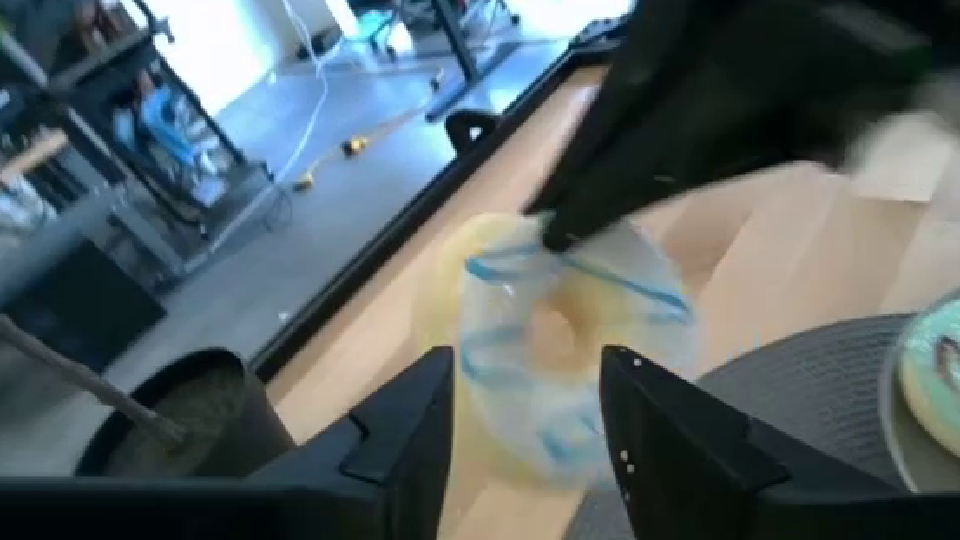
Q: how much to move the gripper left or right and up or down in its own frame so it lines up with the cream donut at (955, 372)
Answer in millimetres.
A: right 190, down 57
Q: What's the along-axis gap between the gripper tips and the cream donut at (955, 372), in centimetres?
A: 10.5
